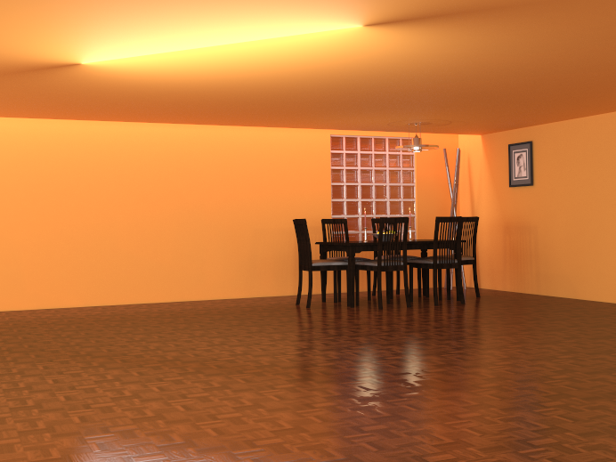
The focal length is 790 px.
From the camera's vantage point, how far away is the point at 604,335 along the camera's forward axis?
5.22m

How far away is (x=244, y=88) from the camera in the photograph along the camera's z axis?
5525 mm

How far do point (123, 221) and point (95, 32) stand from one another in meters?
3.93

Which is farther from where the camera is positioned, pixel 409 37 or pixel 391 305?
pixel 391 305

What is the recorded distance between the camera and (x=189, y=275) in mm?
7872

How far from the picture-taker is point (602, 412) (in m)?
3.14

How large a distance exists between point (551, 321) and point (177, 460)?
404 cm

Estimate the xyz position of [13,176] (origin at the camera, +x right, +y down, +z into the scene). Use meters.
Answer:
(-2.70, -0.50, 7.17)

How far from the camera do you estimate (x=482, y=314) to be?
21.1ft

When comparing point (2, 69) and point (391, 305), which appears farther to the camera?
point (391, 305)

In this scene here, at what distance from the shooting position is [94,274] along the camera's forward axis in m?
7.48

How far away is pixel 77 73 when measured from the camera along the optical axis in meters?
4.86

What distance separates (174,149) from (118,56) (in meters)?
3.43

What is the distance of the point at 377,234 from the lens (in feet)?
24.5

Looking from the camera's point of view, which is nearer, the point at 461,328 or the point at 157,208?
the point at 461,328

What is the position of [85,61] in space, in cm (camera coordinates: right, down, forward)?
(-129, -98, 452)

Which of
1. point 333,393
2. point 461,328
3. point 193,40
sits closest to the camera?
point 333,393

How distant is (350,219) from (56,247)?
312 cm

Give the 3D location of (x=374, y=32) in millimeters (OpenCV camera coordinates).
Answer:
(334, -1001, 3960)

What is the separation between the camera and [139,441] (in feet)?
9.12

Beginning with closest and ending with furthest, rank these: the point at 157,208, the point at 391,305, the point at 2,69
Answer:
1. the point at 2,69
2. the point at 391,305
3. the point at 157,208

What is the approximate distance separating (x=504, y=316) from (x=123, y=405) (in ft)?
12.3

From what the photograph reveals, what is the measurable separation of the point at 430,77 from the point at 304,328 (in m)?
1.97
